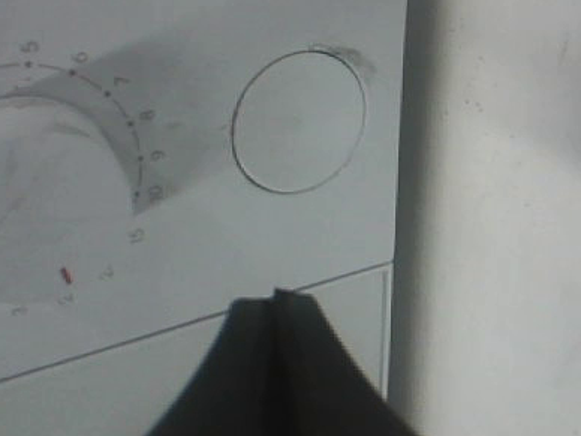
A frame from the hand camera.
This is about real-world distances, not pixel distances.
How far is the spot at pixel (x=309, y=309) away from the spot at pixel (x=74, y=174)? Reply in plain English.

Taking depth into account, the spot at pixel (x=309, y=309) and the spot at pixel (x=74, y=174) are 57 millimetres apart.

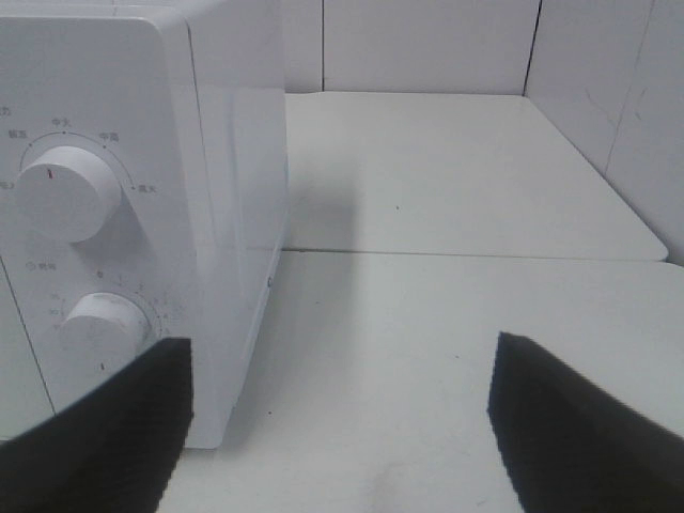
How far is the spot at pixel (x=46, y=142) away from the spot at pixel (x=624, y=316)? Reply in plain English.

Taking depth into account, the spot at pixel (x=46, y=142) and the spot at pixel (x=624, y=316) are 458 millimetres apart.

